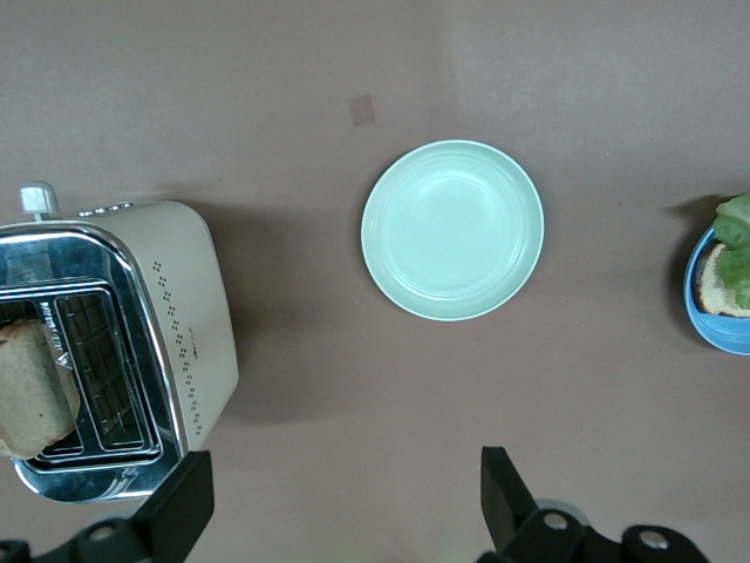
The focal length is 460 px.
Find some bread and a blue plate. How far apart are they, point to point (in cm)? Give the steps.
Bread: at (40, 401), depth ≈ 36.0 cm
Blue plate: at (454, 217), depth ≈ 50.5 cm
Difference across the image ≈ 39.2 cm
Depth difference = 50.5 − 36.0 = 14.5 cm
Total distance = √(difference across the image² + depth difference²) = √(39.2² + 14.5²) = 41.8 cm
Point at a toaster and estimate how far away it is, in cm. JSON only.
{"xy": [121, 280], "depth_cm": 34.0}
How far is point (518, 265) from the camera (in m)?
0.516
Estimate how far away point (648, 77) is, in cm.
47.3
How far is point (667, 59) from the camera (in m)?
0.468
